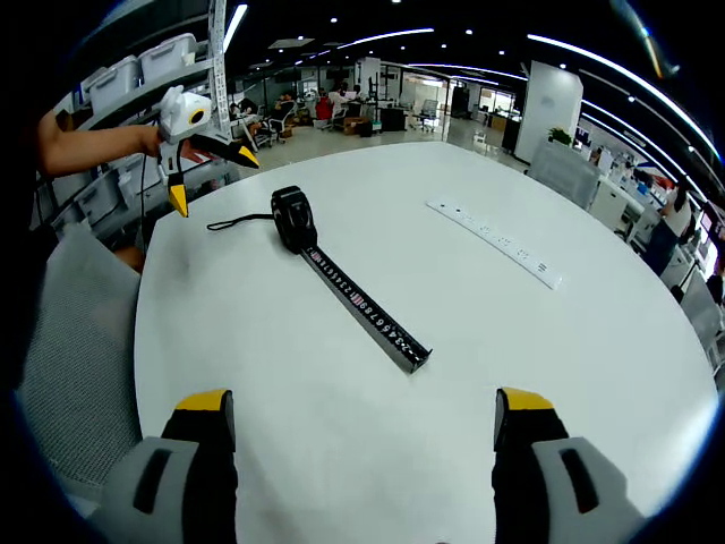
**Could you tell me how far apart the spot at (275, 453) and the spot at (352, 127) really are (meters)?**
About 4.893 m, straight-line.

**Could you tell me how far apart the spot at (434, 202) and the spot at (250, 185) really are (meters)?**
About 0.471 m, straight-line.

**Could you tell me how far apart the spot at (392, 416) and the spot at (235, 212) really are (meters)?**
About 0.486 m, straight-line.

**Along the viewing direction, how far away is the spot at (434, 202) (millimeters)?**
The camera is 469 mm from the spot at (434, 202).

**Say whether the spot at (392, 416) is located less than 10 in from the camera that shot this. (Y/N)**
Y.

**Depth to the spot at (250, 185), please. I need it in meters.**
0.557 m, roughly.

